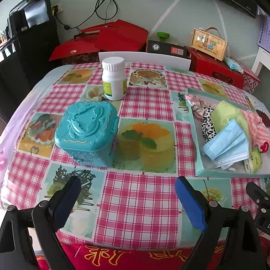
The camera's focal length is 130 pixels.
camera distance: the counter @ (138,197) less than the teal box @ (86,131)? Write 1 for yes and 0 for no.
0
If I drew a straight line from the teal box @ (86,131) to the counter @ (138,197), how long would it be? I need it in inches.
4.9 inches
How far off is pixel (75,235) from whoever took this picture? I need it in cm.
13.2 centimetres
